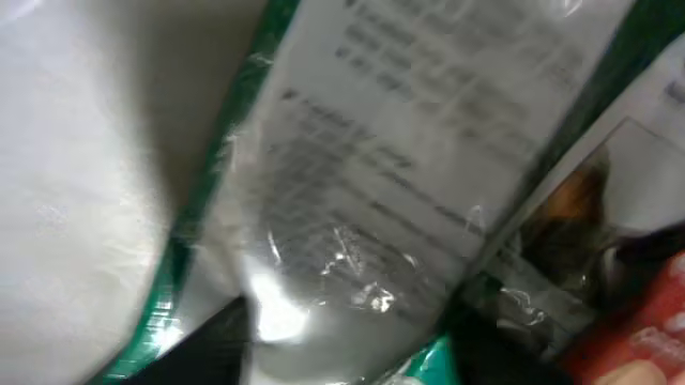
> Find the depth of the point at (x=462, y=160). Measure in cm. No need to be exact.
About 8 cm
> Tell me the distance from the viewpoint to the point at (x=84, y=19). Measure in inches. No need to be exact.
About 3 in
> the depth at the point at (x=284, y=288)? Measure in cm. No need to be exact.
About 9 cm
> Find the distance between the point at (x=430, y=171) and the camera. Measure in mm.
About 79 mm
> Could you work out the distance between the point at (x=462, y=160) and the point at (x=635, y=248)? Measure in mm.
About 47 mm
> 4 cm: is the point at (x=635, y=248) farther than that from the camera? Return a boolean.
True
